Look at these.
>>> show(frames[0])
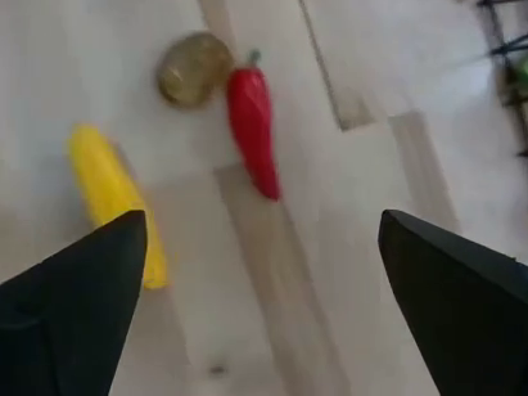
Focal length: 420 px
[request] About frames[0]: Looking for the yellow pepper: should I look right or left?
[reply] Left
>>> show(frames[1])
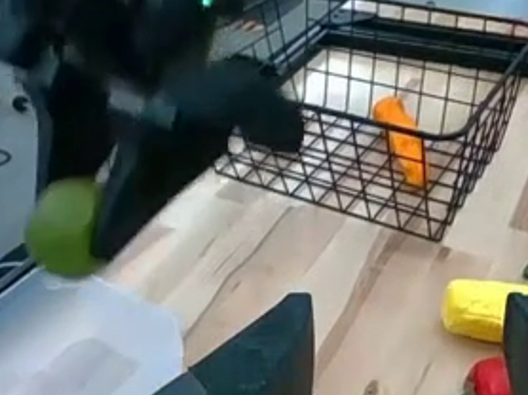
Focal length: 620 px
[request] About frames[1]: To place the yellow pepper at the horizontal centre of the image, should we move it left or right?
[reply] Left
